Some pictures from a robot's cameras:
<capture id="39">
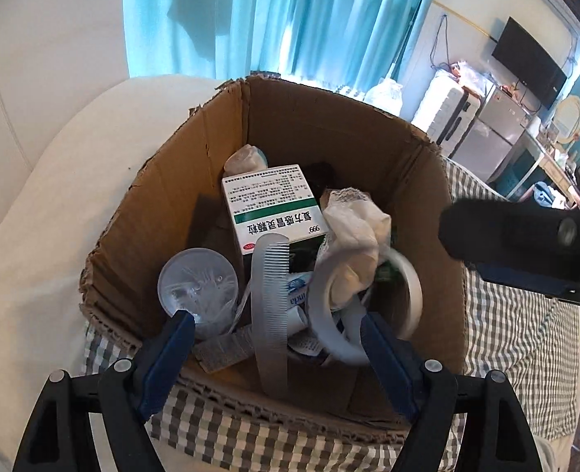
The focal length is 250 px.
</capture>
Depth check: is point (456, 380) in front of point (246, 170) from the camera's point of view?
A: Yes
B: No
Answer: A
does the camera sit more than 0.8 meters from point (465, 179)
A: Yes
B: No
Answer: B
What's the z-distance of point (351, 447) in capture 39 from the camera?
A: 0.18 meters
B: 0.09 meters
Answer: A
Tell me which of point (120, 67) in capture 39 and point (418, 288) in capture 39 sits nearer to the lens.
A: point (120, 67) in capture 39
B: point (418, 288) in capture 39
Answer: B
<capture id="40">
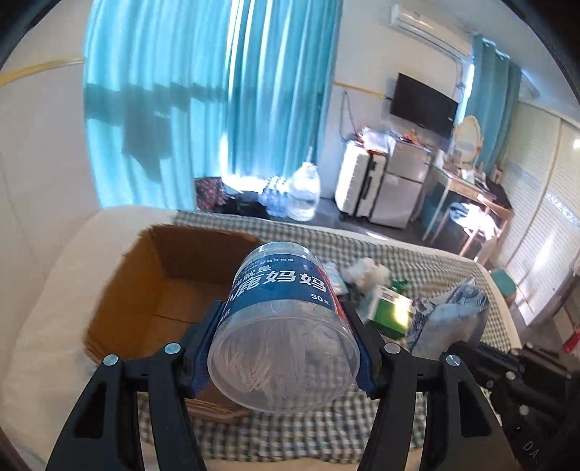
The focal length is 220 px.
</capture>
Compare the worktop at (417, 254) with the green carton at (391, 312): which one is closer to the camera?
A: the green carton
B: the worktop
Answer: A
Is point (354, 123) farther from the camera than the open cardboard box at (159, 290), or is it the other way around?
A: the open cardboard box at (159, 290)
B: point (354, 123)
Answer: B
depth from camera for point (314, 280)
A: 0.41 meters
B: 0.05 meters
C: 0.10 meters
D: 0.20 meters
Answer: C
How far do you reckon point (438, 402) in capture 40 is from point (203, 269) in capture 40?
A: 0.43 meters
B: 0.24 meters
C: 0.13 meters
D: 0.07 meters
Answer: A
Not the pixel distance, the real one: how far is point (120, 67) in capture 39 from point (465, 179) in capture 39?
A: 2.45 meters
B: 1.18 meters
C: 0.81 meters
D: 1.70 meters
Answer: C
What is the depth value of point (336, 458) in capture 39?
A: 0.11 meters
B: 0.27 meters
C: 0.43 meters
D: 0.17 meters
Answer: D
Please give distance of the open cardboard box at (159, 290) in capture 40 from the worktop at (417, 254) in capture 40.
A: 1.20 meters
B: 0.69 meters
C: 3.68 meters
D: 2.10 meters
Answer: B
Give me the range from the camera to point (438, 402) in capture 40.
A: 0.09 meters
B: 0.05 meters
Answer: B
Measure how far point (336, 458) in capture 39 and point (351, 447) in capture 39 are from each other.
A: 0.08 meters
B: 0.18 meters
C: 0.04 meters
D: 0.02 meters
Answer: D
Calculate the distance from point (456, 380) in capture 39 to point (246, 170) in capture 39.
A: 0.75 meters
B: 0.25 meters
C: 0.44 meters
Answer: B
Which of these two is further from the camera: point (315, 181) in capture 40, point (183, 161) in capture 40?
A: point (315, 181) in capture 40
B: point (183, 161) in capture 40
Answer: A
